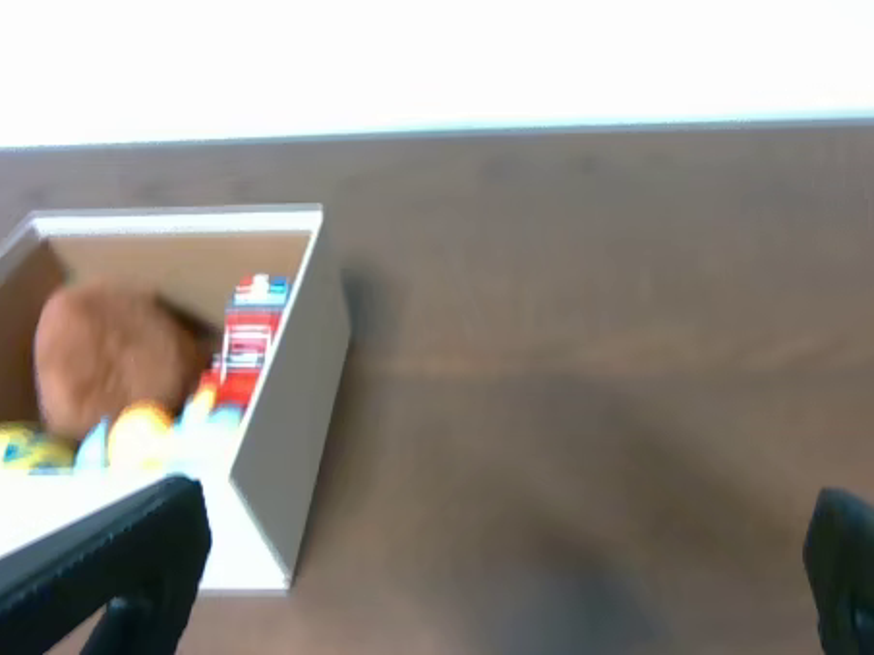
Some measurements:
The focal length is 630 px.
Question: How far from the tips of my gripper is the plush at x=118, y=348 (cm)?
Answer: about 32 cm

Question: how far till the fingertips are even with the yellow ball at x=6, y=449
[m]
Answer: about 0.17 m

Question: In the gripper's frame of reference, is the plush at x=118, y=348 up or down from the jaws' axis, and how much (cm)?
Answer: 9 cm down

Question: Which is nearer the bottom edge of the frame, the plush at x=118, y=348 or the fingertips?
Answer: the fingertips

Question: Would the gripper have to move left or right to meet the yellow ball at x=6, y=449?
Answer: left

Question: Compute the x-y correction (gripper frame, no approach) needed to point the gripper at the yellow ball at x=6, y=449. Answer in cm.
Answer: 24 cm to the left; 12 cm down

